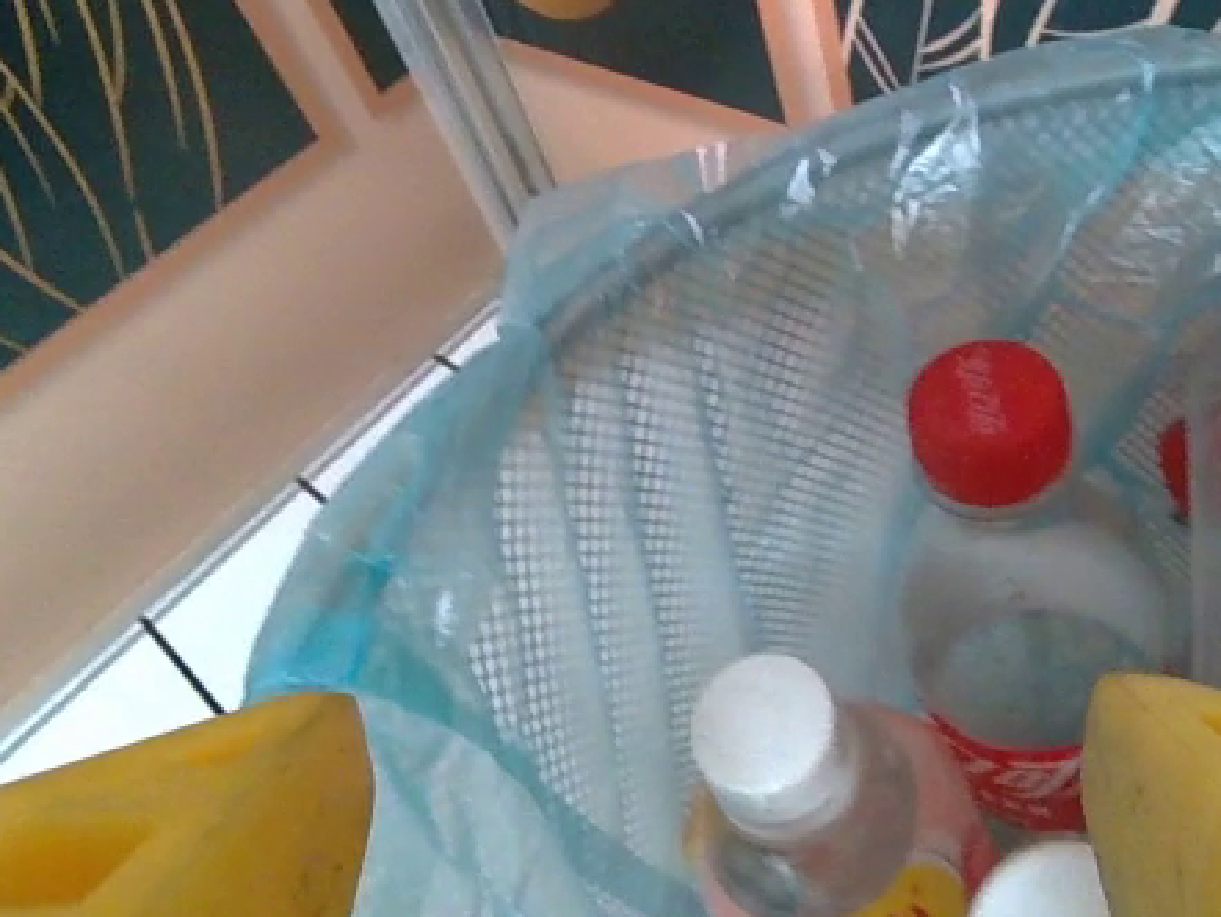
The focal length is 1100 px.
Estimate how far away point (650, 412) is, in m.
0.20
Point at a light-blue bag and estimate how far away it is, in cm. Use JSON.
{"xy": [656, 490], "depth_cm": 20.6}
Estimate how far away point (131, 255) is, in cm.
55.7
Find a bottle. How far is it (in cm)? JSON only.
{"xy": [835, 838], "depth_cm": 21.1}
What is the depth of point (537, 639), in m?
0.18
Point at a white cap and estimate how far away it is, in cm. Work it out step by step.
Location: (766, 741)
Edges: (737, 661), (804, 830)
Size in the image = √((804 − 737)² + (830 − 661)²) = 182 px
Real size ≈ 3.3 cm
Depth = focal length × real size / size in the image = 1100 × 3.3 / 182 = 19.9 cm
